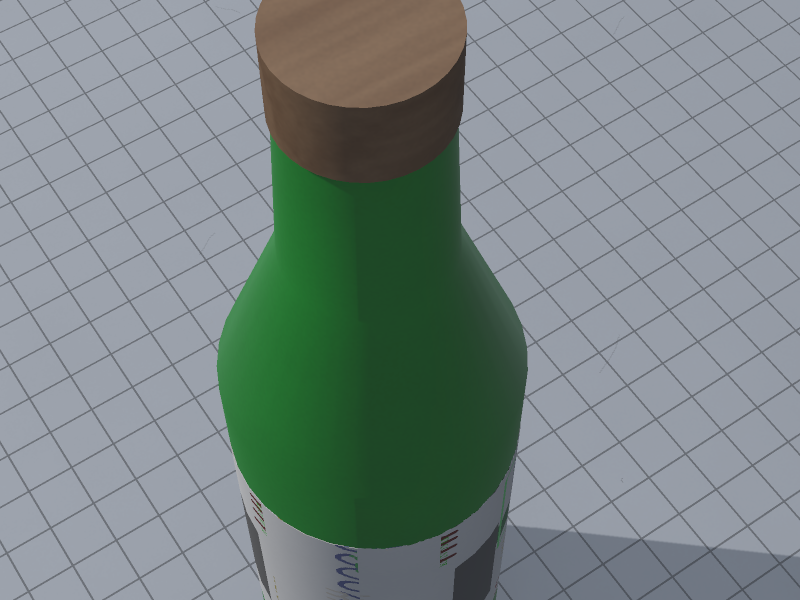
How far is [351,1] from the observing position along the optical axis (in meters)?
0.216

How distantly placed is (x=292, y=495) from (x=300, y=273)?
56 millimetres

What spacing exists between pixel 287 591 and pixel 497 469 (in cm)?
6.7

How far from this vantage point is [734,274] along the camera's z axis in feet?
1.534

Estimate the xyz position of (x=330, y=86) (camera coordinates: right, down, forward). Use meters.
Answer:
(-0.010, -0.029, 0.208)

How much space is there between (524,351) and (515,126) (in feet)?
0.718

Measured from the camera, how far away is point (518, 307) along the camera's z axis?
461 millimetres

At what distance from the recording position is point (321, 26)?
0.702 ft

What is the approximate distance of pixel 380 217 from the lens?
0.750ft

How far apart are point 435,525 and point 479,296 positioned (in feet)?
0.170

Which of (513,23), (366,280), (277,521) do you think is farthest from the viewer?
(513,23)

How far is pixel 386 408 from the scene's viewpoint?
26.3 centimetres

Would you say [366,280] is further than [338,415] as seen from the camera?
No

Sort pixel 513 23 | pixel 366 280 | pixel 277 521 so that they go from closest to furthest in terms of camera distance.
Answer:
pixel 366 280
pixel 277 521
pixel 513 23

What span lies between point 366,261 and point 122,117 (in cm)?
28.3

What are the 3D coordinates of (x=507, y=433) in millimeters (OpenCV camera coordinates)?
(20, 25, 286)

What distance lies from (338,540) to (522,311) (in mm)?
178

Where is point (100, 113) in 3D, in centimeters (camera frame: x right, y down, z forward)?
(-9.9, -6.2, 50.2)

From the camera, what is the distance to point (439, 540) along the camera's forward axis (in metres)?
0.300

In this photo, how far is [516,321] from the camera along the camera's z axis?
0.954 ft

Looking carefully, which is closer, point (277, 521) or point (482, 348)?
point (482, 348)

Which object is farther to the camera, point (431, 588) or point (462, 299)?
point (431, 588)

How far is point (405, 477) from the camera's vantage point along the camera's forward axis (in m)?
0.274
